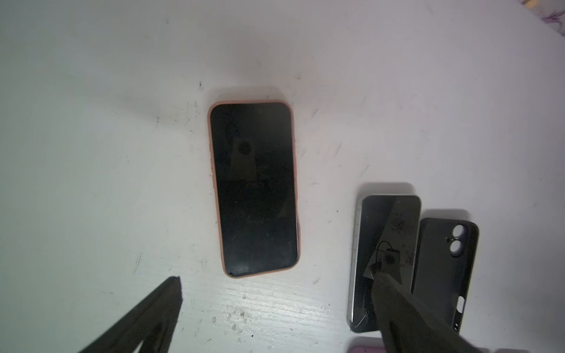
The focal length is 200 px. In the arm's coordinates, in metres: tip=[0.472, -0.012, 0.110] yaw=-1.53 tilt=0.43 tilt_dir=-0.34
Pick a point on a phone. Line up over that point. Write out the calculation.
Phone: pixel (252, 128)
Going straight down, the gripper lands at: (262, 224)
Gap right in the image ≈ -0.010 m
Gap up in the image ≈ 0.083 m
Image right, in the arm's axes = (cos(yaw), sin(yaw)) = (cos(-1.53), sin(-1.53)) = (0.041, -0.999)
Image up, in the arm's axes = (-sin(yaw), cos(yaw)) = (0.999, 0.041)
Move = gap right × image right + gap up × image up = -0.010 × (0.041, -0.999) + 0.083 × (0.999, 0.041) = (0.083, 0.013) m
New position = tip + move = (0.472, -0.012) + (0.083, 0.013) = (0.555, 0.001) m
Length of the move = √(0.083² + 0.013²) = 0.084 m
Lined up already (within 0.02 m)? 0.084 ≥ 0.02, so no
